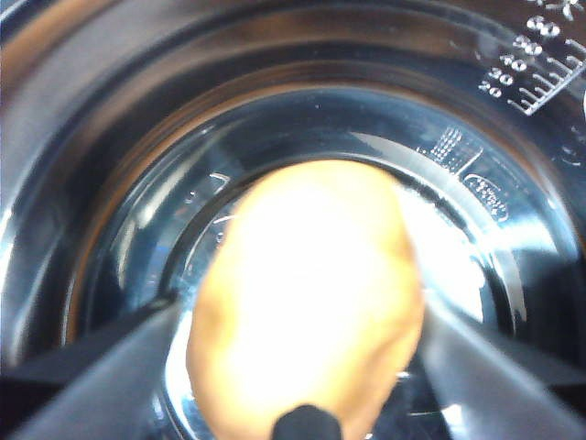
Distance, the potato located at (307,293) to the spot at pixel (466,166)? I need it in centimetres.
8.8 cm
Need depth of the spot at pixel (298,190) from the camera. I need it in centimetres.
9.9 cm
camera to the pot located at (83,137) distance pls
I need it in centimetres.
12.8 cm
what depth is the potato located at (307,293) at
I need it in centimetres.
8.8 cm
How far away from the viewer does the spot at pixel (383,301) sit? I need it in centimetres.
8.9 cm
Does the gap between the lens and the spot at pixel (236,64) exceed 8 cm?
yes
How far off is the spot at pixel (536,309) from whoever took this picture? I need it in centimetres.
15.0 cm
